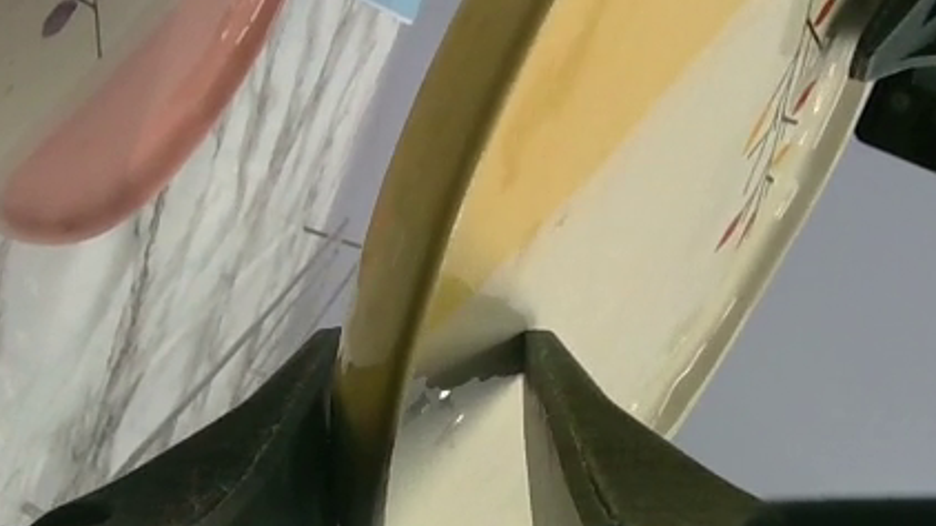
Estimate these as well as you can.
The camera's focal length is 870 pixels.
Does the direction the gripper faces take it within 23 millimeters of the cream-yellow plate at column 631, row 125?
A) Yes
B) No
B)

